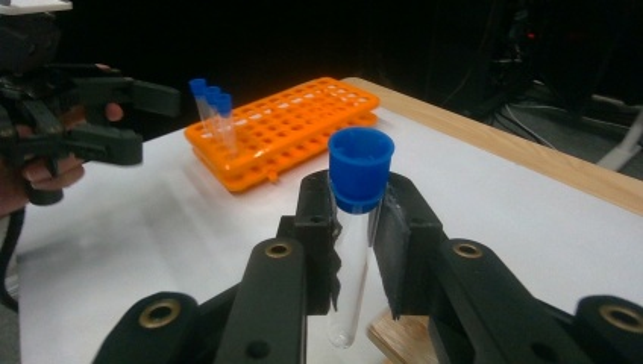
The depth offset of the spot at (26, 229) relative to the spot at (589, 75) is -99 centimeters.
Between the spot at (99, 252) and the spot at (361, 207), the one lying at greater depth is the spot at (99, 252).
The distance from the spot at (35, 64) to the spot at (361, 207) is 28 centimeters.
